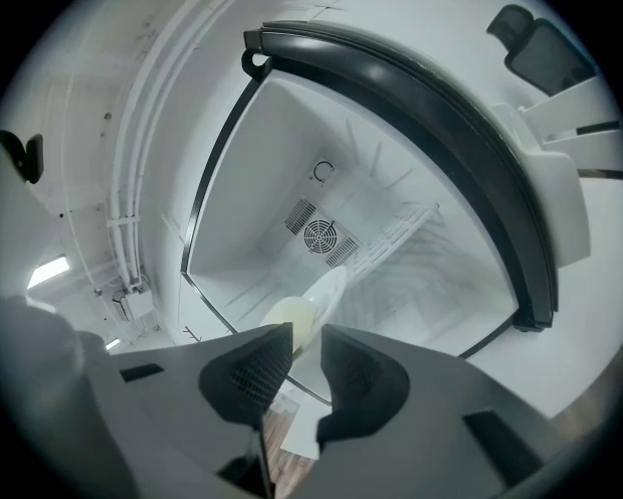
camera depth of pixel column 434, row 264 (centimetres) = 28.6
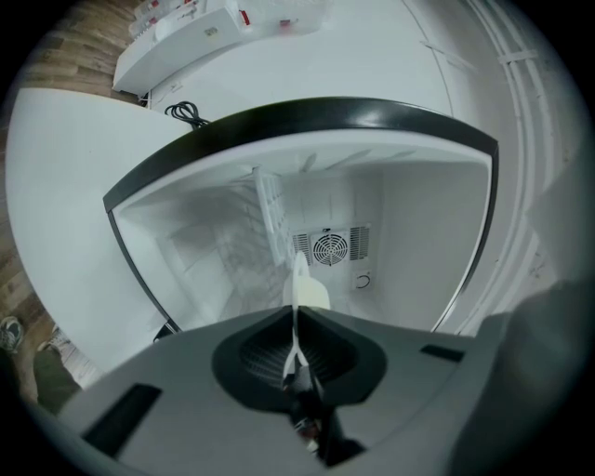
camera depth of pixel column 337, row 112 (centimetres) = 6.1
